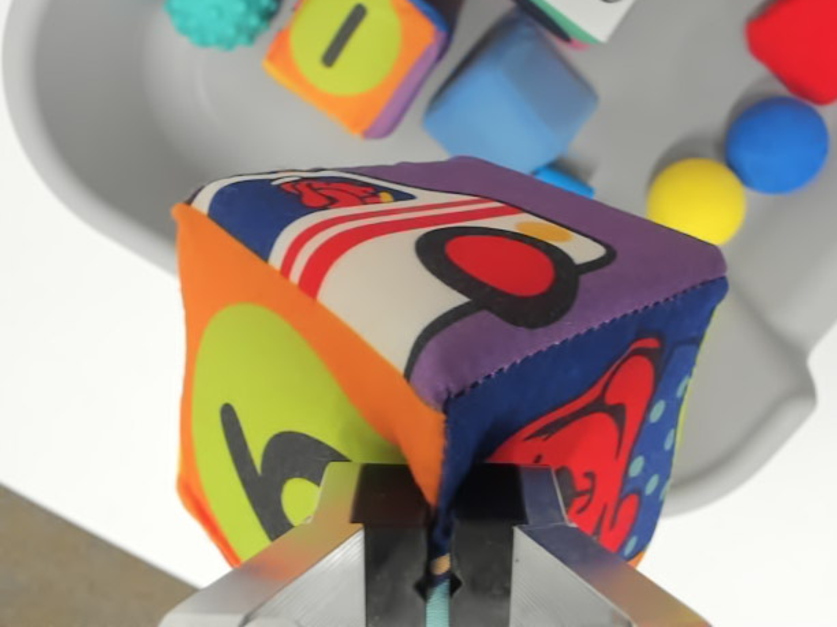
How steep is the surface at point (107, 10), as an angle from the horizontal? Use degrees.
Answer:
79
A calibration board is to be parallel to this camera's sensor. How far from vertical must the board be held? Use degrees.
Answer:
69
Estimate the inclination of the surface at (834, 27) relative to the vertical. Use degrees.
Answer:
59
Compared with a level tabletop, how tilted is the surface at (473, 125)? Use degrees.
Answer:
28
